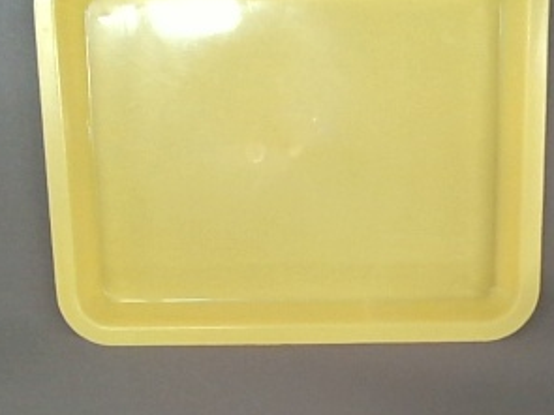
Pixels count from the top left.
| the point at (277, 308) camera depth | 20.6 inches |
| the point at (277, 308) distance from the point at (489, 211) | 6.6 inches |
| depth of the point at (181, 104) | 20.3 inches |
